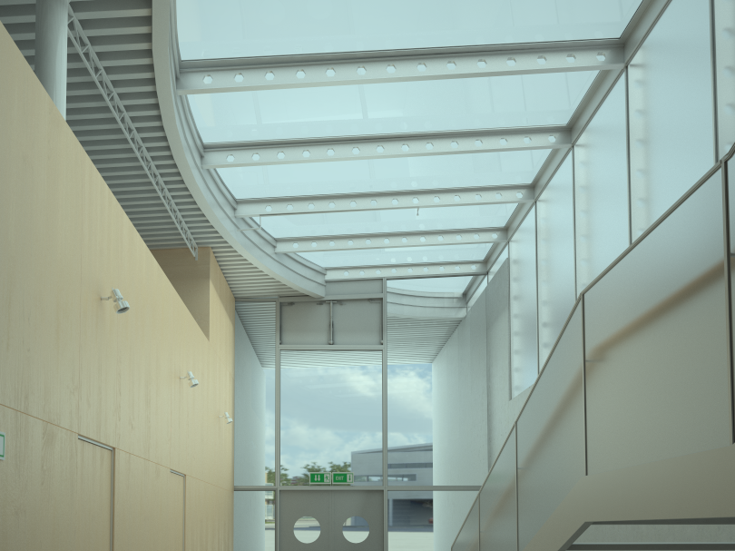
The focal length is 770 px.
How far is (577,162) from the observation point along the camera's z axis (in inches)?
393

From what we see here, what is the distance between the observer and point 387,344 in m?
14.6

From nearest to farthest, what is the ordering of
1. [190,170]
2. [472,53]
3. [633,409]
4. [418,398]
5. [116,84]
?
[633,409] < [116,84] < [472,53] < [190,170] < [418,398]

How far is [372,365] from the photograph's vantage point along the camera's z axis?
14.4 m

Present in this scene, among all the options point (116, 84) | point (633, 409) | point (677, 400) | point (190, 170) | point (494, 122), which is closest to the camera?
point (677, 400)

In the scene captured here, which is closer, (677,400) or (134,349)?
(677,400)

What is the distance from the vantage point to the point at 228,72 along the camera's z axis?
8.37 metres

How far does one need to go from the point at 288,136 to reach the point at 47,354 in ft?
18.2

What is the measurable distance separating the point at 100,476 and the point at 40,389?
1421mm

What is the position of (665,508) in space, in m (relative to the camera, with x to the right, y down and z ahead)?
(1.21, 0.92, 3.01)

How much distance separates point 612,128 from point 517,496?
475 cm

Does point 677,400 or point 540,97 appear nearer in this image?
point 677,400

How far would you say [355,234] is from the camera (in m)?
13.3

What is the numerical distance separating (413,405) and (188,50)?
798 centimetres

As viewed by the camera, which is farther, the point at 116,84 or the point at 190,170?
the point at 190,170

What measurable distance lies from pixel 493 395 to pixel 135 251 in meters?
8.21

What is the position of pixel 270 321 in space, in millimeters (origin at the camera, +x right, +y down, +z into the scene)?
(-1800, 853, 14623)

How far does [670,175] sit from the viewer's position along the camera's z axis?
724 centimetres

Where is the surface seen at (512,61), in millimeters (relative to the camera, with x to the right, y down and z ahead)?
(1471, -2090, 8777)

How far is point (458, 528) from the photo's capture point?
44.5ft

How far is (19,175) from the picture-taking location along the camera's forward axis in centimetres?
469

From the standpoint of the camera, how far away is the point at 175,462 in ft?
28.0

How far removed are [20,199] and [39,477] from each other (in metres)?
1.62
